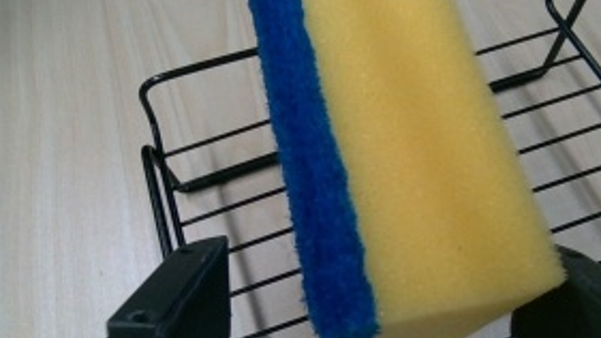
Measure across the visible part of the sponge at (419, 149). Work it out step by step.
Physical size ~ 3.3 cm
Edge pixels: (286, 180), (503, 131)
Size in the image = sqrt((503 - 286)**2 + (180 - 131)**2) = 222 px
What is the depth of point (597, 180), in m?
0.22
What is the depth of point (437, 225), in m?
0.06
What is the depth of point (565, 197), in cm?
21.4
